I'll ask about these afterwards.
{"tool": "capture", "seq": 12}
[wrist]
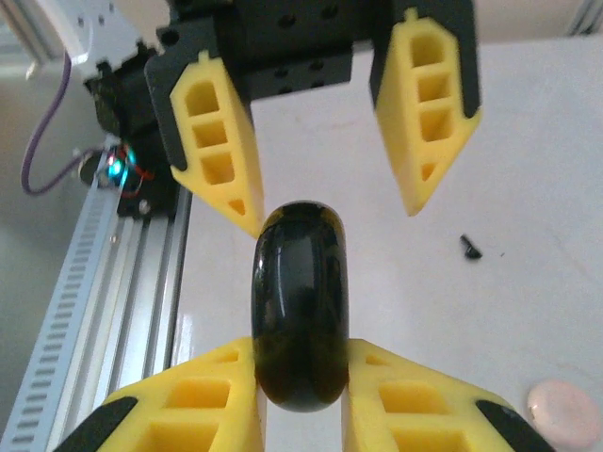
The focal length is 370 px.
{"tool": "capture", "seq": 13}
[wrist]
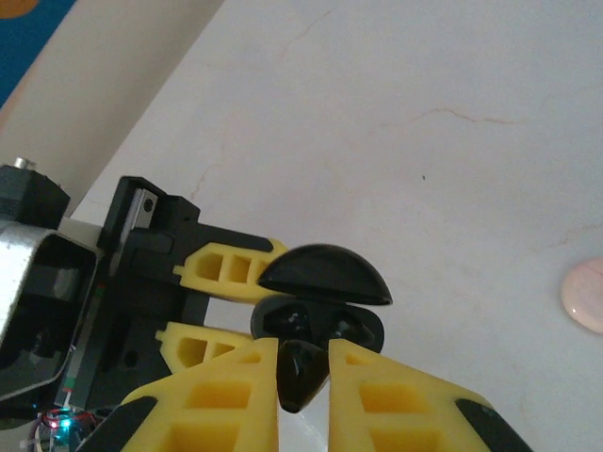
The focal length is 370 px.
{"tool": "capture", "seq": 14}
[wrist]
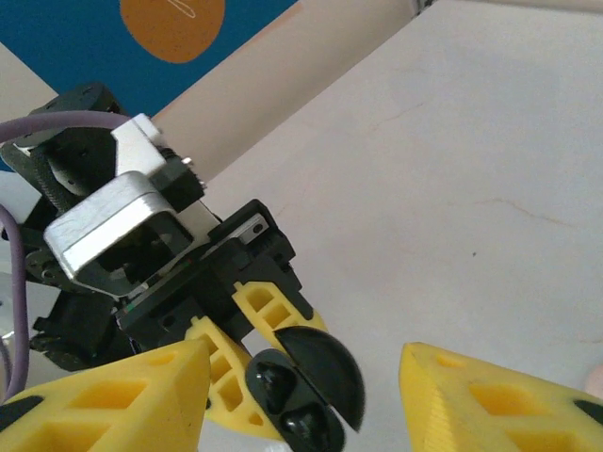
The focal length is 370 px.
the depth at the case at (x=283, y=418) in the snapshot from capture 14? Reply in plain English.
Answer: 138 millimetres from the camera.
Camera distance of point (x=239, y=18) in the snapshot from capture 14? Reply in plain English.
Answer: Depth: 619 millimetres.
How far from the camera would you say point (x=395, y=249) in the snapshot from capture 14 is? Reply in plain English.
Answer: Roughly 409 millimetres from the viewpoint.
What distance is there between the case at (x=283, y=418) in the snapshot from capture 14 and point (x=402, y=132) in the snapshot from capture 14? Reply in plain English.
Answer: approx 453 millimetres
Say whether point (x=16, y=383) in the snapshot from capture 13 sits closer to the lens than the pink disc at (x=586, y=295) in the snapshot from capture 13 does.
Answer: Yes
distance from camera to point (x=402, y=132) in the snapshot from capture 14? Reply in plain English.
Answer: 515 millimetres from the camera.
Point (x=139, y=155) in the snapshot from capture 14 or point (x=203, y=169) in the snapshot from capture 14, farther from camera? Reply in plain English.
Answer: The more distant is point (x=203, y=169) in the snapshot from capture 14.
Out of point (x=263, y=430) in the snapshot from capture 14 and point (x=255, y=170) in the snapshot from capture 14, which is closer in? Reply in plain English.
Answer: Point (x=263, y=430) in the snapshot from capture 14 is nearer.
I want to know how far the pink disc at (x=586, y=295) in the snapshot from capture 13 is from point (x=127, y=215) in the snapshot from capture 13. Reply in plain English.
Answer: Straight line: 277 millimetres.
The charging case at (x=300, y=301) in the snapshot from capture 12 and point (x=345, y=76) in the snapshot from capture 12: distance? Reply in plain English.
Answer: Around 135 millimetres, point to point.
